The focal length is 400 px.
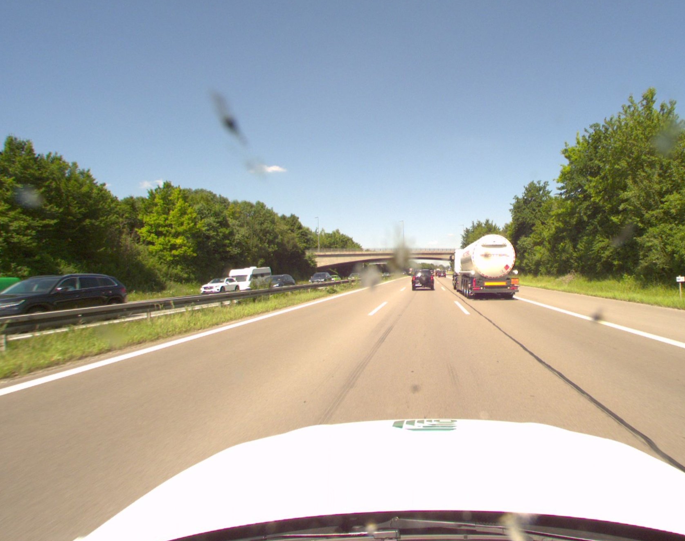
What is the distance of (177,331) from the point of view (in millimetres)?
11392

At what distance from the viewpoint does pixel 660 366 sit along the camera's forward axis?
5285 mm

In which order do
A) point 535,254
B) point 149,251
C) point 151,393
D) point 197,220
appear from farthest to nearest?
point 197,220 > point 149,251 > point 535,254 > point 151,393

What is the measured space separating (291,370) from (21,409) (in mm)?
3039

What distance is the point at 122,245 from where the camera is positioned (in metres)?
48.9

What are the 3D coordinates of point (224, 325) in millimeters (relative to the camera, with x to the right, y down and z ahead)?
(-3357, 1623, 12794)

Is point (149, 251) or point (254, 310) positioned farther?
point (149, 251)

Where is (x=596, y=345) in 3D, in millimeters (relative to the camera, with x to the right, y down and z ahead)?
(5005, 1461, 6999)

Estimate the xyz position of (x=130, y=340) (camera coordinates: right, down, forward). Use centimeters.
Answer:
(-448, 150, 981)

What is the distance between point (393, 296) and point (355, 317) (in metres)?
10.7

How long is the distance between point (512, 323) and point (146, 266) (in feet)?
153

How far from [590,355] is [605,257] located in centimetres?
2575

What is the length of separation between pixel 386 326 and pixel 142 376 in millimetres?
5826

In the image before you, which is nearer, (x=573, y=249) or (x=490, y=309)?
(x=490, y=309)

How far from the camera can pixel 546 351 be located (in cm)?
679

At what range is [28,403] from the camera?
219 inches

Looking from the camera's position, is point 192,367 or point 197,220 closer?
point 192,367

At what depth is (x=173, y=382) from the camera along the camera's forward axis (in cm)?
619

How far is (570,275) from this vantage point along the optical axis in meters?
33.6

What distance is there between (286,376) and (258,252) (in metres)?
66.6

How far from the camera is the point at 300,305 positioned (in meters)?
19.1

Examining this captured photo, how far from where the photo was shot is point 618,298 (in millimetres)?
17934

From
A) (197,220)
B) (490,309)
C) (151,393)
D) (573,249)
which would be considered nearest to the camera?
(151,393)
